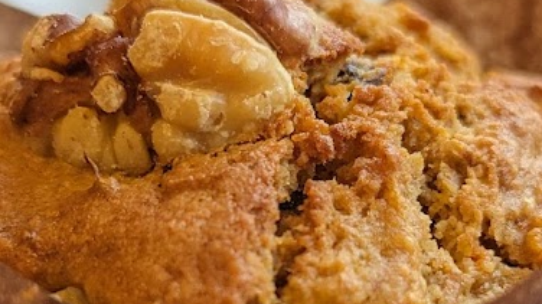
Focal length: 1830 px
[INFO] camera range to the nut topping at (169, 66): 19.0cm
